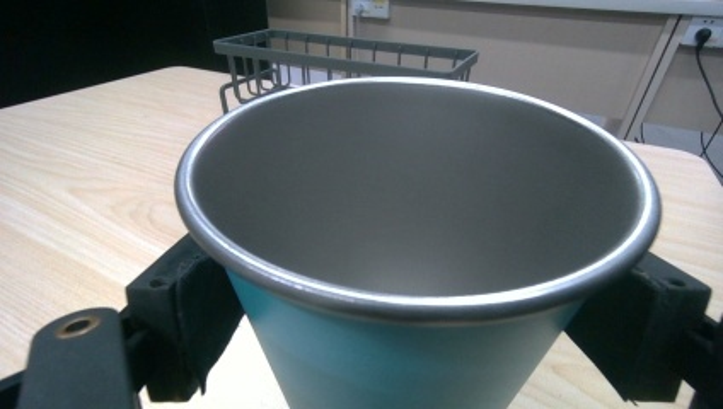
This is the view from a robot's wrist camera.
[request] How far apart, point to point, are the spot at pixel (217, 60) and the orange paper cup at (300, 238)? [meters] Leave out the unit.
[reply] No orange paper cup in this image
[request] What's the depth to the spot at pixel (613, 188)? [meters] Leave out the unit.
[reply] 0.071
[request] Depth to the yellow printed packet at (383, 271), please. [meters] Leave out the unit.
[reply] Not in view
